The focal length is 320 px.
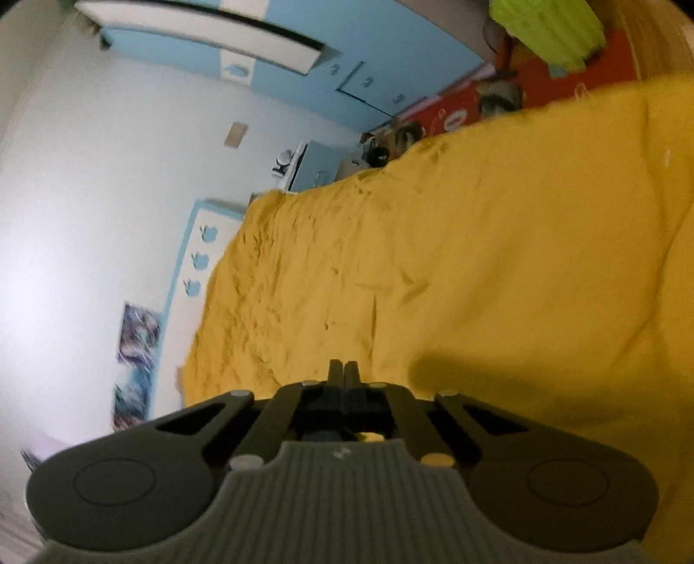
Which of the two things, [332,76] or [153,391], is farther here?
[153,391]

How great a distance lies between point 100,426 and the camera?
1.756m

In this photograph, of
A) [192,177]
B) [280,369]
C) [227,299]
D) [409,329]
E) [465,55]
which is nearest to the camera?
[409,329]

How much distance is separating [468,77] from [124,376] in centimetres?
255.7

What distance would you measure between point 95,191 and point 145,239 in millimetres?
483

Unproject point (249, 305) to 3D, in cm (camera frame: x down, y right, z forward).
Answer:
(3.9, -32.3, 108.2)

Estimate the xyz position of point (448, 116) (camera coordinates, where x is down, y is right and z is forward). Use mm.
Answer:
(-742, 440, 1168)

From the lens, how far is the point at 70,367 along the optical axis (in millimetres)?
1625

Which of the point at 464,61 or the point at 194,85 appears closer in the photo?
the point at 464,61

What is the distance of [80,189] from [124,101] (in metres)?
0.614

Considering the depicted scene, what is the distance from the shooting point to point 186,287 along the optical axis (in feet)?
5.785

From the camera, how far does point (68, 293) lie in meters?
1.549

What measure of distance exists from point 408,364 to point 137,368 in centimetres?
217.2

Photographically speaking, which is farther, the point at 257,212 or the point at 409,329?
the point at 257,212

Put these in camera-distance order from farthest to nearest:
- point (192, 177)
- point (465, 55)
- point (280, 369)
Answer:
point (192, 177)
point (465, 55)
point (280, 369)

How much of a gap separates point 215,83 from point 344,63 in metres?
0.901

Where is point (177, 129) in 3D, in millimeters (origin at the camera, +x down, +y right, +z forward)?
(-982, -996, 1582)

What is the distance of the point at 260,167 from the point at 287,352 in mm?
1602

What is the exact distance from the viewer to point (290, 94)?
1645 millimetres

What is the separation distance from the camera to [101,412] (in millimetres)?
1749

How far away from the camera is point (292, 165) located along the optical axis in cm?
151.3

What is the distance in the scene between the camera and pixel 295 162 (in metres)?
1.496

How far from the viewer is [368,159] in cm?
162.0
